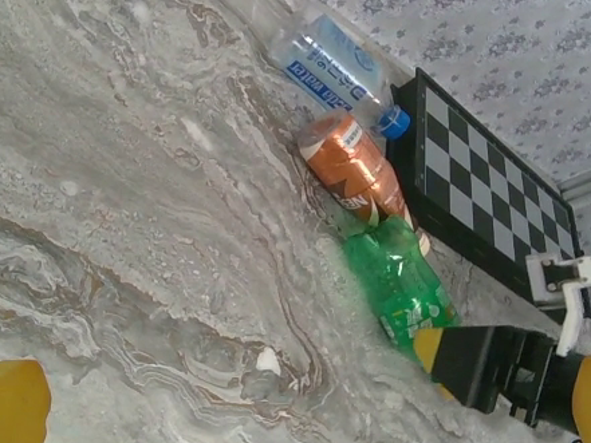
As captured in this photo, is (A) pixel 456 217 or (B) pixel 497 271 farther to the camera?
(B) pixel 497 271

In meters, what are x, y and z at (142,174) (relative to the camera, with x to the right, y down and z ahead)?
(-0.106, -0.033, 0.366)

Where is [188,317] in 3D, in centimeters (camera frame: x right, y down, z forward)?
(-7.0, 6.3, 35.1)

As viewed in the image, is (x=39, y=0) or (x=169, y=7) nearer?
(x=39, y=0)

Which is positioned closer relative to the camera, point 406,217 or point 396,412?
point 396,412

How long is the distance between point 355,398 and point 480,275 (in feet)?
0.878

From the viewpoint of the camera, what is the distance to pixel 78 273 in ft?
1.030

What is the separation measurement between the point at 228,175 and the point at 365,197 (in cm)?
12.2

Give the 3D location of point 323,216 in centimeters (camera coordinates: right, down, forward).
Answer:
(2.5, -0.5, 47.3)

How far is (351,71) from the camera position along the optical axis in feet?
1.585

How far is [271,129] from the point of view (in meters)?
0.467

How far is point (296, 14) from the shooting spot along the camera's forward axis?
0.557 meters

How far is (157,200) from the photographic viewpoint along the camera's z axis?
1.201ft

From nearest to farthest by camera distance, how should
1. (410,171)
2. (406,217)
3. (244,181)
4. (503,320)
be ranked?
(244,181)
(406,217)
(410,171)
(503,320)

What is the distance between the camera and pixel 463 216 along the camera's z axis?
552mm

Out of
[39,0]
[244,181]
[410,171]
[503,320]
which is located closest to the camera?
[39,0]

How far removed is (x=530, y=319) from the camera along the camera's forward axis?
65.7 cm

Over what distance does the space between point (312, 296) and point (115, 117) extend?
20.4 cm

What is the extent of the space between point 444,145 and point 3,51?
43.5 centimetres

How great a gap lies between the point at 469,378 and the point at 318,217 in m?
0.179

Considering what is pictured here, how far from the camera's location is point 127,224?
13.59 inches

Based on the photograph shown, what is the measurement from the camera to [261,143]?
0.453 metres

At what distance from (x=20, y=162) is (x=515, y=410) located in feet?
1.209
